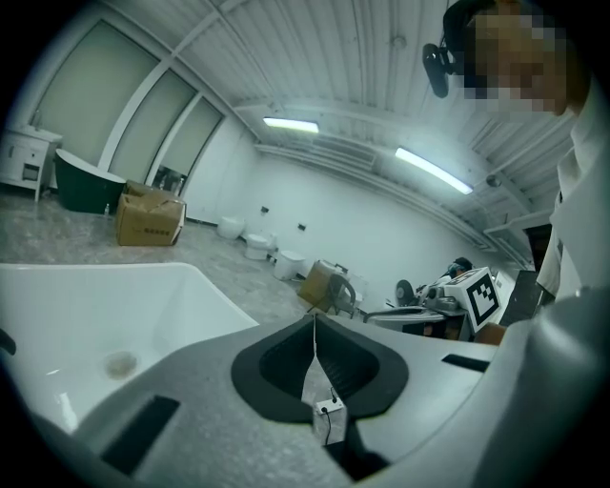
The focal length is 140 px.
Question: Next: the spot at x=402, y=145 or the spot at x=300, y=153, which is closer to the camera?
Answer: Looks like the spot at x=402, y=145.

Question: Next: the spot at x=313, y=217 or the spot at x=342, y=141, which is closer to the camera?
Answer: Looks like the spot at x=342, y=141.

Question: what is distance of the spot at x=339, y=218 to the camera
A rough figure will do.
Answer: It's roughly 10 feet from the lens.

